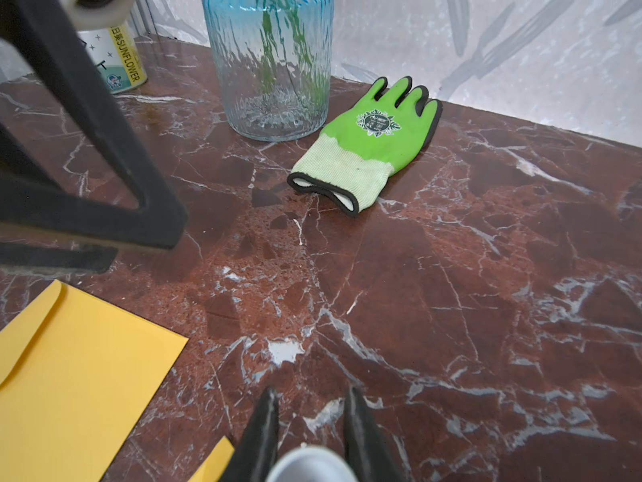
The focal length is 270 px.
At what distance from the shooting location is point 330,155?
26.1 cm

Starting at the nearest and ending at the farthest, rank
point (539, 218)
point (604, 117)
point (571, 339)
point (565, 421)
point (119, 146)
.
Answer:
point (119, 146) → point (565, 421) → point (571, 339) → point (539, 218) → point (604, 117)

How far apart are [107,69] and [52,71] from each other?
385 millimetres

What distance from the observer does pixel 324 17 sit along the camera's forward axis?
0.262m

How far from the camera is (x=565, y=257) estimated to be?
0.715 feet

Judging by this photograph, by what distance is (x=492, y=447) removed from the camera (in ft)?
0.457

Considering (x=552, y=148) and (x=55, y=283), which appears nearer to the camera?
(x=55, y=283)

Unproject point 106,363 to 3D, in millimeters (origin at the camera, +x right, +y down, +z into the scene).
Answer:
(-125, 66, 151)

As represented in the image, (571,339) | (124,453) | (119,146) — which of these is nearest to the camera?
(119,146)

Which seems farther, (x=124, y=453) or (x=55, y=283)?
(x=55, y=283)

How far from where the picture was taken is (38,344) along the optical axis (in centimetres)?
15.5

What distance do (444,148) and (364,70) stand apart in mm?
212

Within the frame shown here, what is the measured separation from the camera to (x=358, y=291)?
190 mm

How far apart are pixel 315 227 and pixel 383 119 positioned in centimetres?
15.6

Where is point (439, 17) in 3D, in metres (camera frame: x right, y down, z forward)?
(0.152, -0.267, 0.356)

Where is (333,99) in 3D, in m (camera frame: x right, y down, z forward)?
(0.015, -0.177, 0.367)

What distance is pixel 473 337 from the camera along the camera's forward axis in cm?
17.4

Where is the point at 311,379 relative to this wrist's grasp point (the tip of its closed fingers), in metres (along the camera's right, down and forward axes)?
(-0.002, 0.022, 0.058)

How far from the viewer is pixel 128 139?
0.254ft

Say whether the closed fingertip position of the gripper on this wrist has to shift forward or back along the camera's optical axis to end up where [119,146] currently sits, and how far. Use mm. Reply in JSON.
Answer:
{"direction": "back", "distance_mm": 20}

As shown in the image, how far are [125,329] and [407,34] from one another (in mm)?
453

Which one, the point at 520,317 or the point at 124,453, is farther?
the point at 520,317

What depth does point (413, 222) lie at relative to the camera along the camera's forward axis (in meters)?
0.234

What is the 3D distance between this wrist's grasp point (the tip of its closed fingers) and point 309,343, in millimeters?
71

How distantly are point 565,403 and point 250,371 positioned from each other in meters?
0.175

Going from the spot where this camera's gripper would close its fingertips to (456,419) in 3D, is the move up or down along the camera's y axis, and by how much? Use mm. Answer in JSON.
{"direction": "down", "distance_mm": 36}

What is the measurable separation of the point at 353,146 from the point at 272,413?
24.6 centimetres
